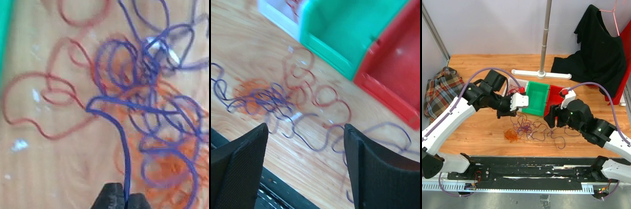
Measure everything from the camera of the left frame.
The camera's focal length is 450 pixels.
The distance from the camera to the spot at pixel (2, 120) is 36.9 cm.
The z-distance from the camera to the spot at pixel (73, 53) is 35.9 cm.
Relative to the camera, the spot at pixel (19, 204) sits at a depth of 37.1 cm.
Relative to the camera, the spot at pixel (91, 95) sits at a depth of 35.8 cm.
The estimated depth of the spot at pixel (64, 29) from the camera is 35.9 cm.
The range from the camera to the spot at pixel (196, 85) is 34.7 cm.
